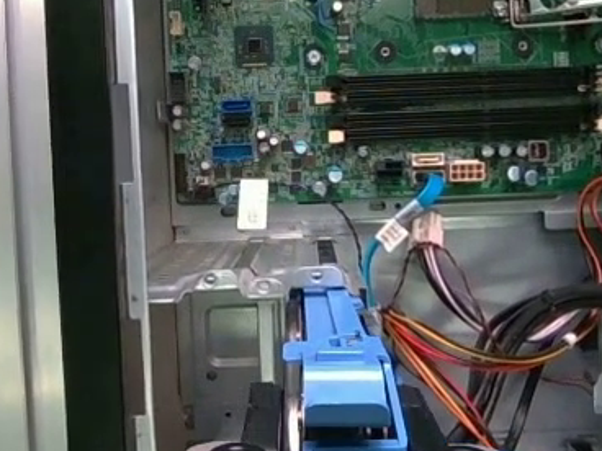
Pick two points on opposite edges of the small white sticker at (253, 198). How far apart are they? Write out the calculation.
Real size ≈ 2.3 cm
Edges: (251, 228), (255, 179)
Apparent size = √((255 − 251)² + (228 − 179)²) = 49 px
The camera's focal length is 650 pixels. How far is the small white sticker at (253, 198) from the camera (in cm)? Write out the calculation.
Depth = focal length × real size ÷ apparent size = 650 × 2.3 ÷ 49 = 30.5 cm
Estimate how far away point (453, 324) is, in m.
0.365
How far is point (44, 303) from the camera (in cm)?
38.1
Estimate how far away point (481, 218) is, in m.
0.364
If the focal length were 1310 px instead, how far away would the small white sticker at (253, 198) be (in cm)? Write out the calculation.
Depth = focal length × real size ÷ apparent size = 1310 × 2.3 ÷ 49 = 61.5 cm
